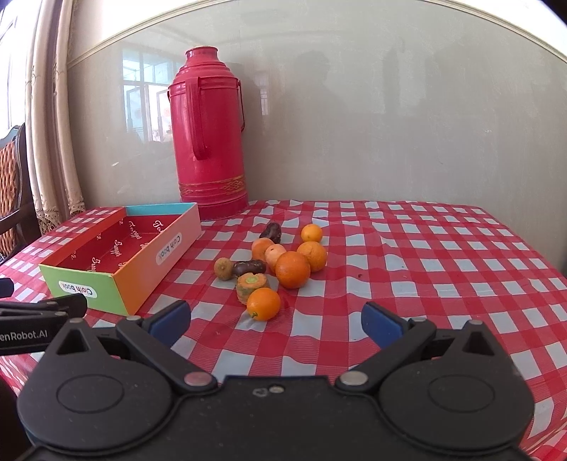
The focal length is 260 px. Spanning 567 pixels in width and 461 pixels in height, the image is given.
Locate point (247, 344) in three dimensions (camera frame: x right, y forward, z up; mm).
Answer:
(-27, 224, -93)

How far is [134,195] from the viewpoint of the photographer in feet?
2.313

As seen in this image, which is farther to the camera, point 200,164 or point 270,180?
point 270,180

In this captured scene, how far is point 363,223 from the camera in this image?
453 millimetres

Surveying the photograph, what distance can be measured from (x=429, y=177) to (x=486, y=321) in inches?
17.49

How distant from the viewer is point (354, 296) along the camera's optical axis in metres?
0.271

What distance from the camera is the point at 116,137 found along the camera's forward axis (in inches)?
25.19

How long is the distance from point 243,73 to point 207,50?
0.126 metres

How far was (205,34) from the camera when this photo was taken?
1.610 ft

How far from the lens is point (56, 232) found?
1.720 ft

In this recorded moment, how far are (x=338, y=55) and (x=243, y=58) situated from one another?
220mm

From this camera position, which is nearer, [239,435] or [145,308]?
[239,435]

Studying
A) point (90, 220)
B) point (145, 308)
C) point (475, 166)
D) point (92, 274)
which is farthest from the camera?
point (90, 220)

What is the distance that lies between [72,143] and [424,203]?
1097 mm

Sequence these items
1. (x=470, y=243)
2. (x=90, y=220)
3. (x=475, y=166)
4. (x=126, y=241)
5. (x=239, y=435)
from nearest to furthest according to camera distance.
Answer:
(x=239, y=435)
(x=470, y=243)
(x=126, y=241)
(x=475, y=166)
(x=90, y=220)

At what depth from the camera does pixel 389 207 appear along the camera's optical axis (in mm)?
534

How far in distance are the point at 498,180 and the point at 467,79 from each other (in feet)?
0.901

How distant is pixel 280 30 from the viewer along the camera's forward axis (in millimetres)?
468

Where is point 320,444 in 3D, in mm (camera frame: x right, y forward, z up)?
(8, 37, -37)

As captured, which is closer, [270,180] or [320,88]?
[320,88]

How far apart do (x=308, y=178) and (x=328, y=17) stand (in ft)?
1.329

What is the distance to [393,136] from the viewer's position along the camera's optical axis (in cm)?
53.1

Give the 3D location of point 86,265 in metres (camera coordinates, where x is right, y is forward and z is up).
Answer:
(-0.312, 0.351, -0.040)
